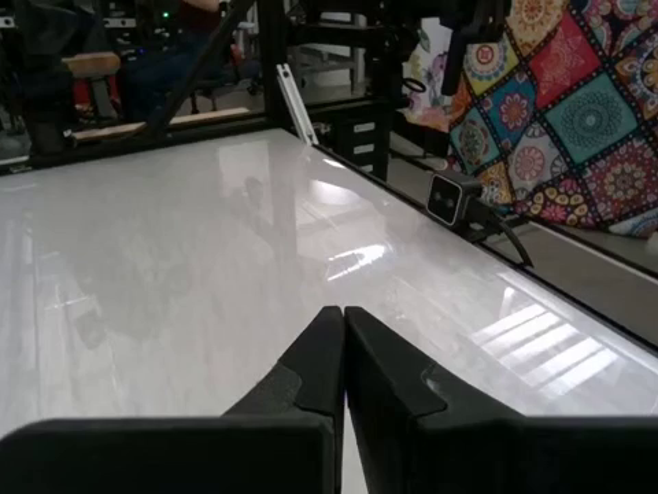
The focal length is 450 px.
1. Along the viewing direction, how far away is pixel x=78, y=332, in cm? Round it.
33 centimetres
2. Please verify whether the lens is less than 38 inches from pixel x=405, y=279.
Yep
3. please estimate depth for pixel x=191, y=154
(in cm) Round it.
67 centimetres
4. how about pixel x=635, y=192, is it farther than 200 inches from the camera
Nope
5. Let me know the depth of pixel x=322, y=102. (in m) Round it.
0.84 metres
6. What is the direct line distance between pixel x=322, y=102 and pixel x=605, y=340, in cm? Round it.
65 centimetres
